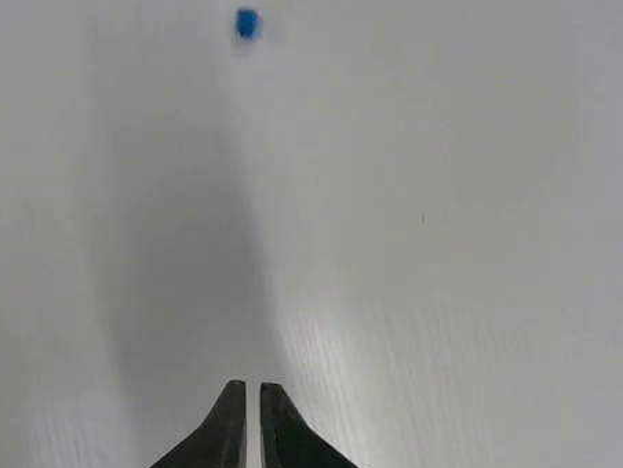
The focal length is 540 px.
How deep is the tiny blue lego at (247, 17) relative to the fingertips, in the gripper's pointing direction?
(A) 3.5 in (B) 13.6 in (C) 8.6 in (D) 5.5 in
C
